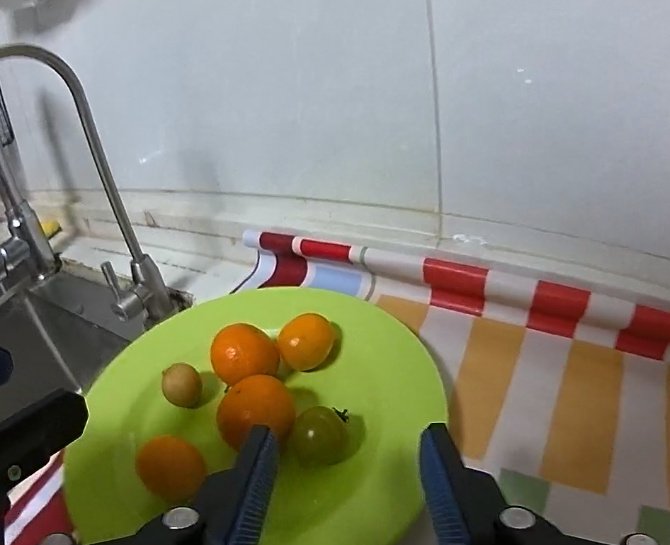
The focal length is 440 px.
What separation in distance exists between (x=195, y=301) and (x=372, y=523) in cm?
25.1

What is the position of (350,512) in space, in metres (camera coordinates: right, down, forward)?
(0.006, 0.105, 0.172)

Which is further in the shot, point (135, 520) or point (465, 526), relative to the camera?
point (135, 520)

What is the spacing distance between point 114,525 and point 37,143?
575 millimetres

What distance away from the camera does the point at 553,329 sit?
25.8 centimetres

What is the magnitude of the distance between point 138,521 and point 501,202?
0.911ft

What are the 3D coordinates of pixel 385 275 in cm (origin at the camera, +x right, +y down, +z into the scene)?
(3.6, 0.2, 31.0)

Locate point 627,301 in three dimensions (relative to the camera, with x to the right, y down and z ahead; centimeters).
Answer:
(17.6, 1.3, 22.1)

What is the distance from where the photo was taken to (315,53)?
0.872ft

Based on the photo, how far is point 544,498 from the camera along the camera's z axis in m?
0.170

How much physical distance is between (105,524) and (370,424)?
150mm

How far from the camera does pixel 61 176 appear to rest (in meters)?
0.530

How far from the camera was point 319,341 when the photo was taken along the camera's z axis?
251 mm

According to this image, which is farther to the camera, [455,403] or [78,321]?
[78,321]

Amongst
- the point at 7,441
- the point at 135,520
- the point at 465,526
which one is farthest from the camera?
the point at 135,520

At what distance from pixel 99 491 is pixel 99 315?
9.48 inches

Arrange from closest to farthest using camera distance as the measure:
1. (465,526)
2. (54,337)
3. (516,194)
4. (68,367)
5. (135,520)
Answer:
1. (465,526)
2. (135,520)
3. (516,194)
4. (68,367)
5. (54,337)

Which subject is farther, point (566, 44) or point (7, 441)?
point (566, 44)

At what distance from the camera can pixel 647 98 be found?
0.177 meters

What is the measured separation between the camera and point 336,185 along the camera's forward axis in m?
0.319

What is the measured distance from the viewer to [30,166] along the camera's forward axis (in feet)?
1.870

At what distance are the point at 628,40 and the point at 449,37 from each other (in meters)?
0.102

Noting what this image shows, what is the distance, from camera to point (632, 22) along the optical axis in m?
0.159
